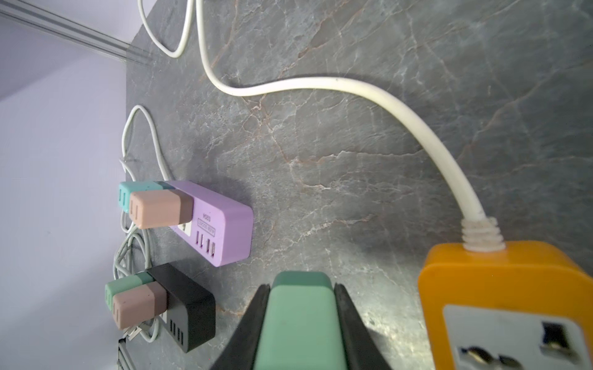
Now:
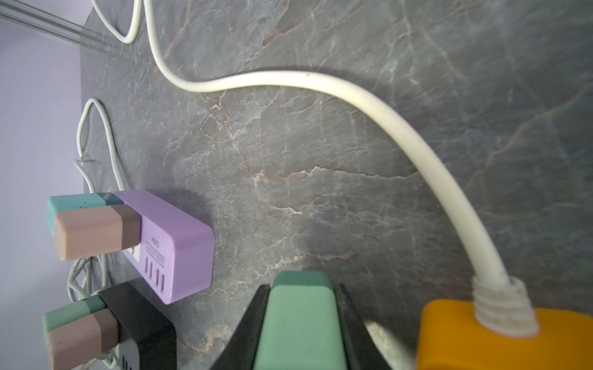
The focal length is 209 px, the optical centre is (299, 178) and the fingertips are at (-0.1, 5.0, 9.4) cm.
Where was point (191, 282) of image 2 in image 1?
[235, 250]
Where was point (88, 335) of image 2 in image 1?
[145, 299]
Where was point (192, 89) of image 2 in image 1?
[236, 94]
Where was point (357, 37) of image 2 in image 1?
[375, 50]
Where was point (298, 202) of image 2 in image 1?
[327, 180]
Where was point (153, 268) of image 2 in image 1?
[203, 239]
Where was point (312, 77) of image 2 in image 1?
[340, 81]
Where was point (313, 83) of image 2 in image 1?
[340, 85]
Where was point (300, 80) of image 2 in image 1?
[330, 84]
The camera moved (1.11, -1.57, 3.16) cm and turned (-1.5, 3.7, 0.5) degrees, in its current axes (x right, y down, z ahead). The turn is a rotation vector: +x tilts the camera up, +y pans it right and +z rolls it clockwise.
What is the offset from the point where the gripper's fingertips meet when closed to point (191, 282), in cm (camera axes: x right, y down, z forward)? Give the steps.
In image 1: (235, 250)
Lens distortion: small
Corrected for the turn = (235, 250) rotated by (1.5, -3.7, -0.5) degrees = (221, 246)
Parallax in y = 246 - 282 = -36 px
Pixels from centre = 246 - 178 = 68 px
Depth = (focal length · move down - pixels from centre · move ahead) / parallax = (209 · (-1.57) - 68 · 3.16) / (-36) = (-328.13 - 214.88) / (-36) = -543.01 / (-36) = 15.1 cm
Right of the camera ≈ -7.9 cm
Down from the camera ≈ 7.1 cm
From the fingertips = (right, down, depth) - fingertips = (-7.9, 7.1, 15.1) - (-0.1, 5.0, 9.4) = (-7.8, 2.1, 5.7) cm
If I closed now, would that point be between the fingertips? no
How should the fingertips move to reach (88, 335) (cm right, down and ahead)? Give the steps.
In image 1: (145, 299)
Lens distortion: small
Corrected for the turn = (145, 299) rotated by (1.5, -3.7, -0.5) degrees = (127, 299)
Parallax in x = 127 - 88 = 39 px
Pixels from centre = 127 - 299 = -172 px
Depth = (focal length · move right - pixels from centre · move ahead) / parallax = (209 · 1.11 - (-172) · 3.16) / 39 = (231.99 - (-543.52)) / 39 = 775.51 / 39 = 19.9 cm
Right of the camera ≈ -20.2 cm
Down from the camera ≈ 14.1 cm
From the fingertips = (right, down, depth) - fingertips = (-20.2, 14.1, 19.9) - (-0.1, 5.0, 9.4) = (-20.1, 9.1, 10.5) cm
If I closed now, would that point be between the fingertips? no
